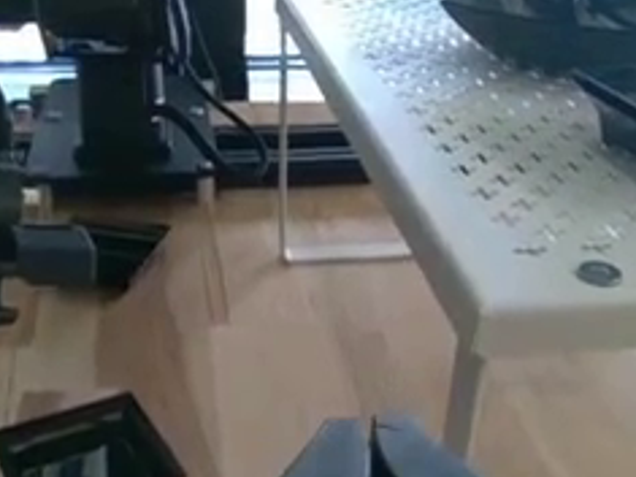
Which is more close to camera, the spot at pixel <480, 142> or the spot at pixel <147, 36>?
The spot at pixel <480, 142>.
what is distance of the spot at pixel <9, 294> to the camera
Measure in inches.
19 in.
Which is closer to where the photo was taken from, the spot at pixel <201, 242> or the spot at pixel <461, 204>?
The spot at pixel <461, 204>.
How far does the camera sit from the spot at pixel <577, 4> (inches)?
13 in.
